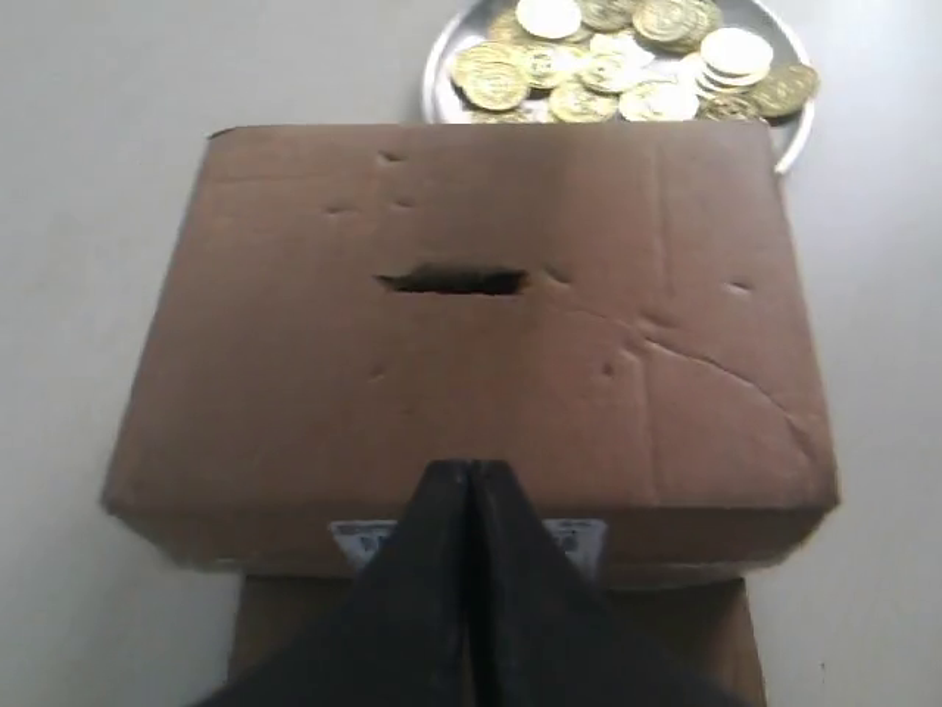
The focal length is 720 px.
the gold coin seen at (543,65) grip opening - 0.034 meters.
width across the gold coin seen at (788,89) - 0.036 meters.
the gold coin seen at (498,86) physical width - 0.036 meters.
